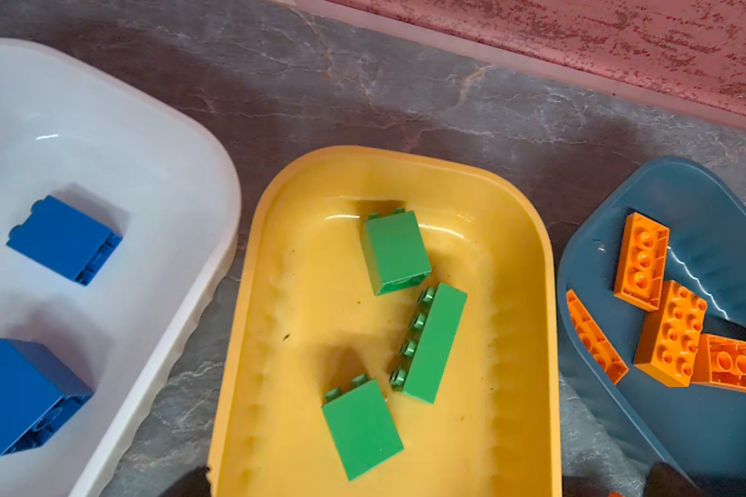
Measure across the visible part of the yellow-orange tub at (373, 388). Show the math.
Actual size ≈ 16.3 cm
Edges: (221, 388), (557, 388)
Size in the image = 557 − 221 = 336 px
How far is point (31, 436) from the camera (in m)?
0.213
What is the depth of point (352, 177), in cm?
25.5
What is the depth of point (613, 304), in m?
0.323
